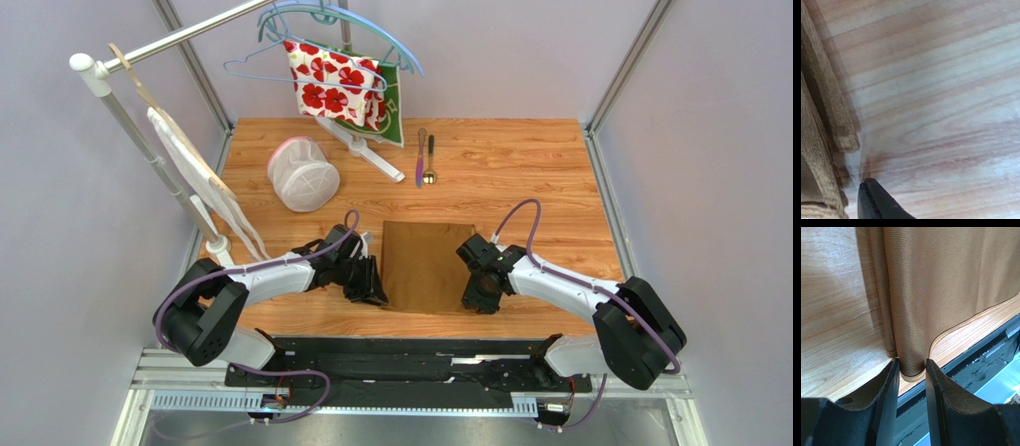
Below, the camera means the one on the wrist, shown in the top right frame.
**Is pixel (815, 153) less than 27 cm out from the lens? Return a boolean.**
true

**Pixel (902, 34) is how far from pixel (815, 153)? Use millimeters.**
About 47 mm.

